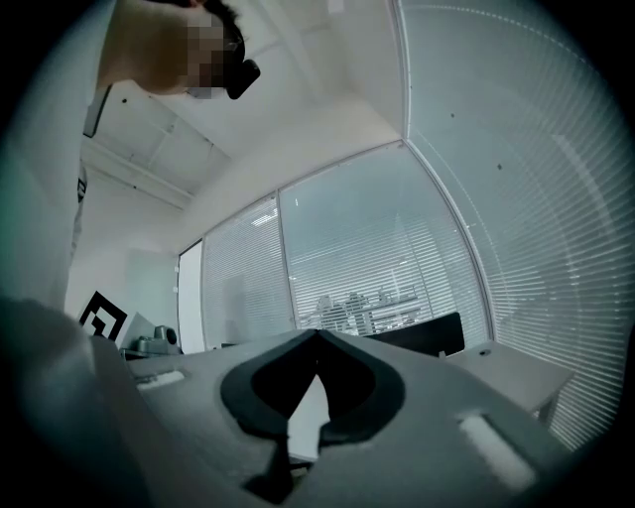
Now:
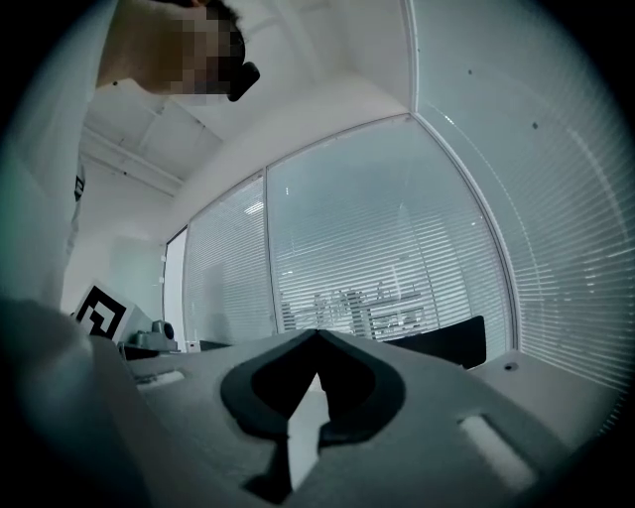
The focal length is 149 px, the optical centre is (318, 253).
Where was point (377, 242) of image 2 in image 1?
[374, 257]
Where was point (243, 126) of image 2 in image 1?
[250, 145]
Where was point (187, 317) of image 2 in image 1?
[205, 324]
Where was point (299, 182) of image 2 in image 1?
[308, 205]
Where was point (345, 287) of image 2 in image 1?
[349, 292]
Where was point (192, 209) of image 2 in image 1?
[206, 224]
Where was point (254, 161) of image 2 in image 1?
[265, 182]
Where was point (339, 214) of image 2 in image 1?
[344, 235]
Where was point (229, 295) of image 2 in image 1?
[251, 302]
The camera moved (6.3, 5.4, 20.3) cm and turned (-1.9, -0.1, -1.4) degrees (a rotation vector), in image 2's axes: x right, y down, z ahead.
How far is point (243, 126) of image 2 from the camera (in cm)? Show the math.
In image 1: (250, 145)
Lens distortion: too large to triangulate
Depth by eye: about 143.0 cm
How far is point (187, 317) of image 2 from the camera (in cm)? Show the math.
In image 1: (205, 324)
Lens distortion: too large to triangulate
Depth by eye: about 109.0 cm
